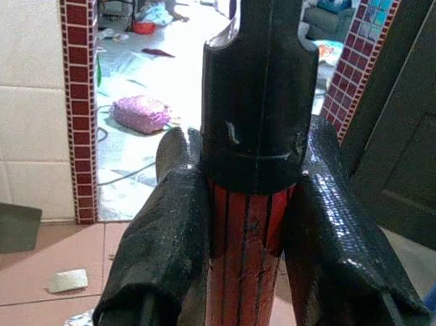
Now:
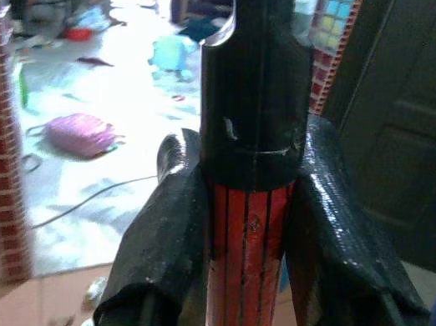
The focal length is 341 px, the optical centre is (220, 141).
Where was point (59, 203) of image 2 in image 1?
[121, 168]
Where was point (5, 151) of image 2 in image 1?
[87, 111]
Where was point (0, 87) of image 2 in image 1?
[88, 58]
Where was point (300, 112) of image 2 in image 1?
on the gripper
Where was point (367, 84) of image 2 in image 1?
[408, 73]
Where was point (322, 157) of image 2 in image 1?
on the gripper
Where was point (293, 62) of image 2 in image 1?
on the gripper
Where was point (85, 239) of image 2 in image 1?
[141, 198]
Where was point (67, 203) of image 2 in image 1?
[127, 169]
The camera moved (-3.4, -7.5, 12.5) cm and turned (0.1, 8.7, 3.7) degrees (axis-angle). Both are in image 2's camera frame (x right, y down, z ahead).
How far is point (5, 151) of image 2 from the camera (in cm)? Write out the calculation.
Same point in image 1: (87, 111)
Lens distortion: small
Without the rotation = (87, 111) rotated by (-0.1, -8.7, -3.7) degrees = (21, 120)
Shift in y = 120 - 151 = -31 px
Pixels from centre = 120 - 141 = -21 px
Depth = (focal length · move down - pixels from centre · move ahead) / shift = (341 · (-7.5) - (-21) · 12.5) / (-31) = (-2557.5 - (-262.5)) / (-31) = -2295 / (-31) = 74.0 cm
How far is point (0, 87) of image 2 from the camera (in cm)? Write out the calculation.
Same point in image 1: (88, 58)
Lens distortion: small
Without the rotation = (88, 58) rotated by (-0.1, -8.7, -3.7) degrees = (19, 63)
Shift in y = 63 - 87 = -24 px
Pixels from centre = 63 - 141 = -78 px
Depth = (focal length · move down - pixels from centre · move ahead) / shift = (341 · (-7.5) - (-78) · 12.5) / (-24) = (-2557.5 - (-975)) / (-24) = -1582.5 / (-24) = 65.9 cm
